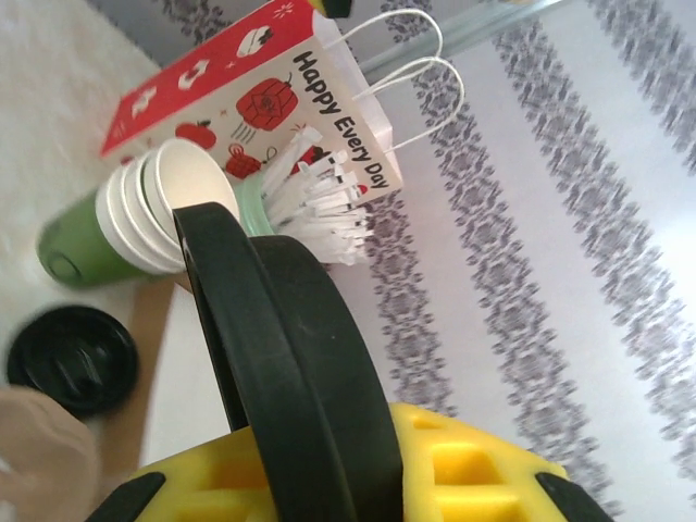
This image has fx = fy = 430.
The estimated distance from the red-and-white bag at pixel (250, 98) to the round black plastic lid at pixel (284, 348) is 389 mm.
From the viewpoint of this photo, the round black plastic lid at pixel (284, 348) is 56 mm away.
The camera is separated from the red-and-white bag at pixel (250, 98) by 398 mm.
